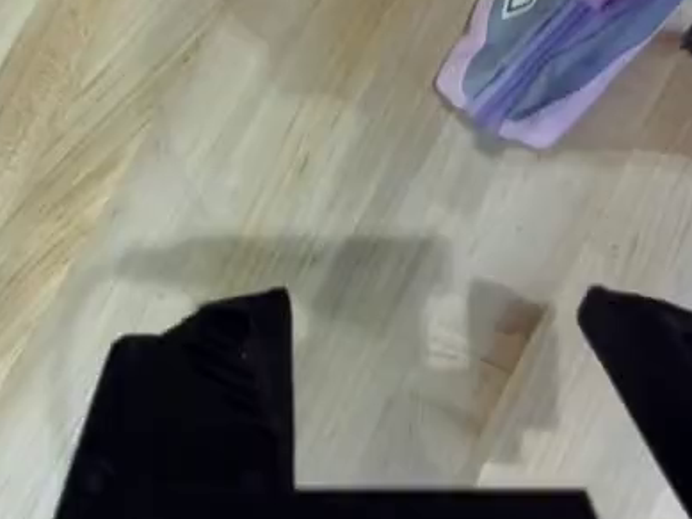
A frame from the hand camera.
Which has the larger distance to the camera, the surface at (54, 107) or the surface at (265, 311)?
the surface at (54, 107)
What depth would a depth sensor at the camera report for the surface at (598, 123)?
approx. 35.3 cm
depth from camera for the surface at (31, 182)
approx. 33.7 cm
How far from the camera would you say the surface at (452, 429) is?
approx. 33.6 cm
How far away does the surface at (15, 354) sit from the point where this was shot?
approx. 32.9 cm
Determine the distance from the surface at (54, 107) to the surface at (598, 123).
approx. 29.1 cm
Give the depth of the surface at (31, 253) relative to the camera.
approx. 33.3 cm
